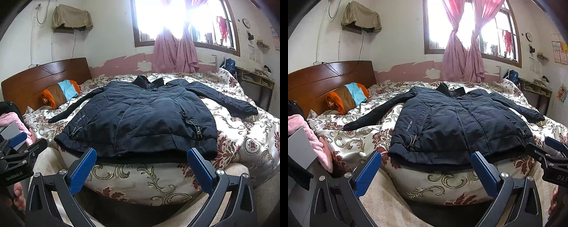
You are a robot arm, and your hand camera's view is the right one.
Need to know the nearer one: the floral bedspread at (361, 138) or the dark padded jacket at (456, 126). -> The dark padded jacket.
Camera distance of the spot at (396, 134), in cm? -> ~27.2 centimeters.
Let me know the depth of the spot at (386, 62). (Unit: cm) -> ~143.8 centimeters.
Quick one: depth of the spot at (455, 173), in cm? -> ~23.0 centimeters.
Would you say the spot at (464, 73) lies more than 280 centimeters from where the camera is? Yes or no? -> No.
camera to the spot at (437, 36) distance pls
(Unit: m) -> ~1.235 meters.
